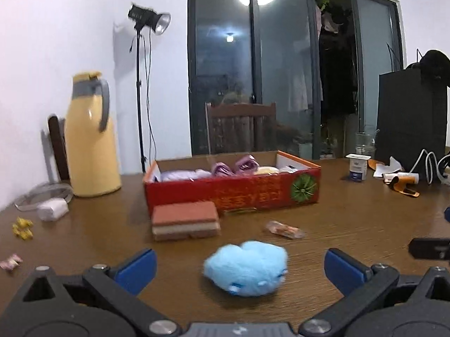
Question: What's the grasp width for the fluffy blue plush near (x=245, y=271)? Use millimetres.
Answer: About 90 mm.

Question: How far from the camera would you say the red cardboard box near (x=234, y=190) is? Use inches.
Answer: About 18.3 in.

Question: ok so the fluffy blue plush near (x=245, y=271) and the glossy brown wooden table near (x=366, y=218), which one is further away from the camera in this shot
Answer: The glossy brown wooden table.

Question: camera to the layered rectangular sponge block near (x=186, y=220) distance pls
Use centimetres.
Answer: About 37.9 cm.

